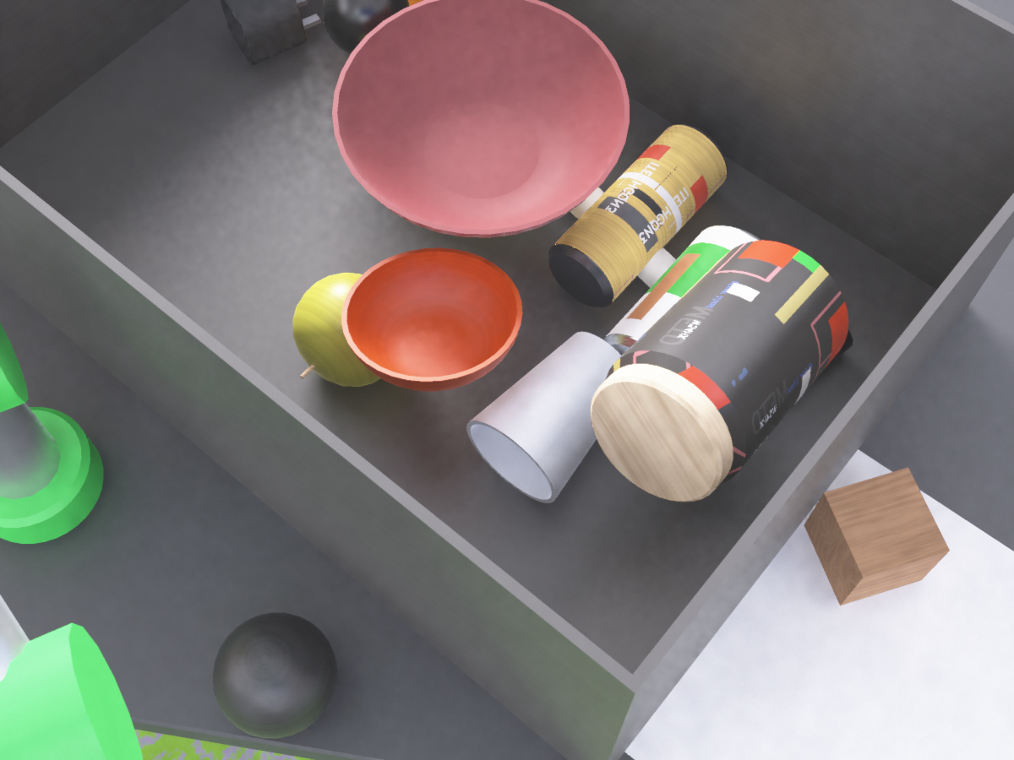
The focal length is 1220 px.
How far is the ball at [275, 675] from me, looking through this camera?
24.8 inches.
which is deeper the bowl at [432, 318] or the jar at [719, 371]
The bowl.
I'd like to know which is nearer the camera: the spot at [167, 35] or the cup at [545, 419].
The cup at [545, 419].
